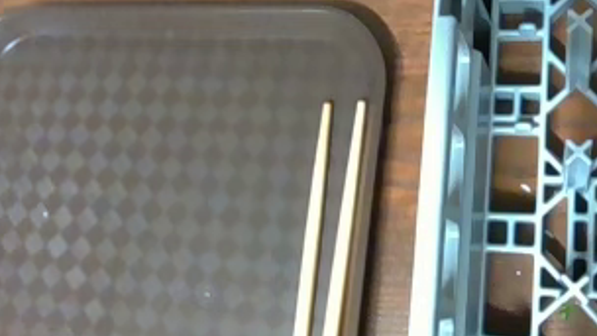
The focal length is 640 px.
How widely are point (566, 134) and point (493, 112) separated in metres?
0.039

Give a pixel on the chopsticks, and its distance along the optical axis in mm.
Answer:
(330, 301), 344 mm

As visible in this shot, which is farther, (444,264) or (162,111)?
(162,111)

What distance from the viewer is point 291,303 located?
35.9 cm

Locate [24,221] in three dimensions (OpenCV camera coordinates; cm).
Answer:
(-16.9, 3.3, 44.1)

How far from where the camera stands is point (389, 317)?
33.7 centimetres

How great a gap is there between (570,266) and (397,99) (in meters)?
0.133

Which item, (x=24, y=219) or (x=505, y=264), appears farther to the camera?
(x=24, y=219)

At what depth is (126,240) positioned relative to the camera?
0.409 meters

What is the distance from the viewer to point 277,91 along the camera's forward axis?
0.388m

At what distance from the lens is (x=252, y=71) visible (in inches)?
15.63

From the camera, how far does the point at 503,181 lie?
1.049ft

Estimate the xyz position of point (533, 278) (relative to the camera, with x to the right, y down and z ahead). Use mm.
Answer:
(117, 55, 304)

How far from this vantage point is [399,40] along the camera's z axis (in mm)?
365

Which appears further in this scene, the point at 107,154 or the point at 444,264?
the point at 107,154

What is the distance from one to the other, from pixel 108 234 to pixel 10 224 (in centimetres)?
7.3

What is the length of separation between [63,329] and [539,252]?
0.936 feet

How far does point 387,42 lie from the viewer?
0.367m
